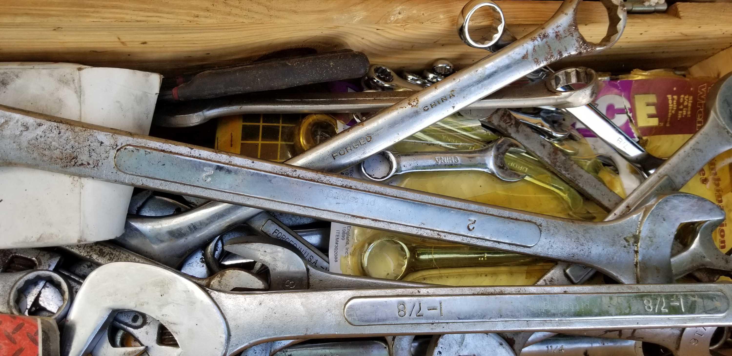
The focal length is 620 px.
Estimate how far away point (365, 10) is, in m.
0.529
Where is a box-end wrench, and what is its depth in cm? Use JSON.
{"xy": [358, 105], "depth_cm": 54.5}
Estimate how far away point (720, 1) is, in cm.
60.0
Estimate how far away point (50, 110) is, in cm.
47.9
